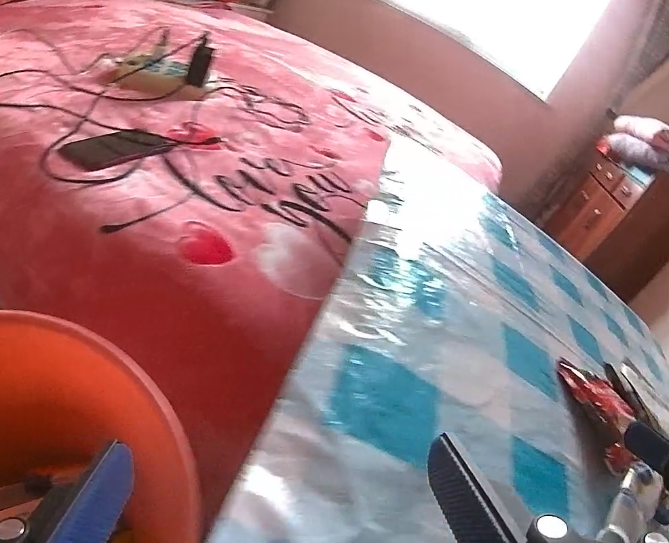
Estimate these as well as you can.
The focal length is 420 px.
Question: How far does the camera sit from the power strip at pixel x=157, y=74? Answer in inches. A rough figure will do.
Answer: Around 24 in.

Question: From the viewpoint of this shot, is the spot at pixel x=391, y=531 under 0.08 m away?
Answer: No

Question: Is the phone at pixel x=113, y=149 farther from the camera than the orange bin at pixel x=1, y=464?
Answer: Yes

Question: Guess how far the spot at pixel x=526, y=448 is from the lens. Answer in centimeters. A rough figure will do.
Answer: Estimated at 21 cm.

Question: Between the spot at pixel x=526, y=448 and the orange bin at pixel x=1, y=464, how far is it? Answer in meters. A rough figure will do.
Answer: 0.38 m or so.

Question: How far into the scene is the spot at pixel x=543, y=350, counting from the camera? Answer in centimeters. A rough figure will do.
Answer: About 31 cm.

